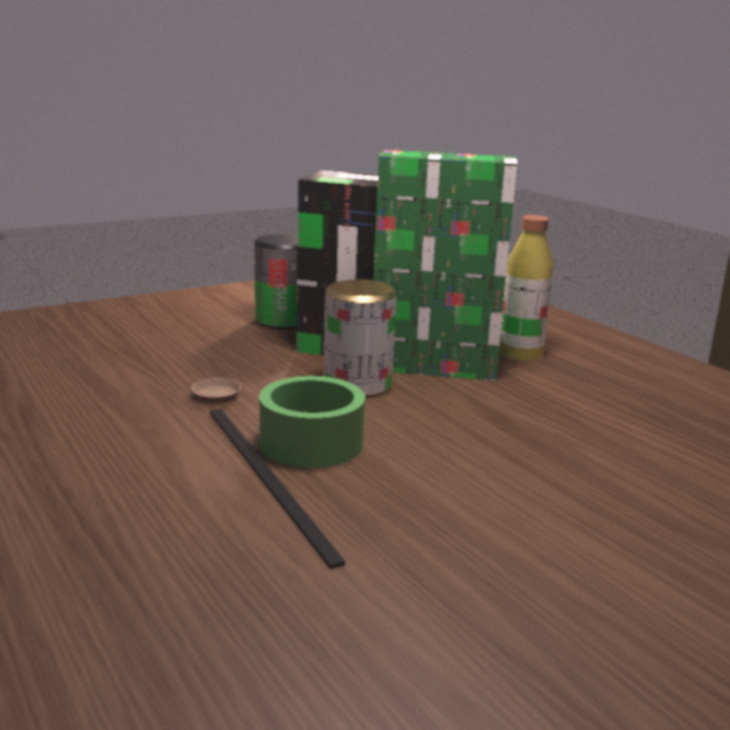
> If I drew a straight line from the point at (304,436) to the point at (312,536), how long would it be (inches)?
4.7
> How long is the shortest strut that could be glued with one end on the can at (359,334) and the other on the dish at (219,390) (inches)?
3.5
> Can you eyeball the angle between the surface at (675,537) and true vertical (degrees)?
90
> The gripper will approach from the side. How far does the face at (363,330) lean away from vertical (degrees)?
0
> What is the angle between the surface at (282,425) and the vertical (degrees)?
0
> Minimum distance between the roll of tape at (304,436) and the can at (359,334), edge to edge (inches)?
2.6
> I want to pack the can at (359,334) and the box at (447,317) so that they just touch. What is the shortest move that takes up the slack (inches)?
0.4
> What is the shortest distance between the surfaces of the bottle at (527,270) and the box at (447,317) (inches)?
1.4
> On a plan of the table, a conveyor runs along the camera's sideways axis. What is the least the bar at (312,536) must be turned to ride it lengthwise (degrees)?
63
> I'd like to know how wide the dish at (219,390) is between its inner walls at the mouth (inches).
1.9
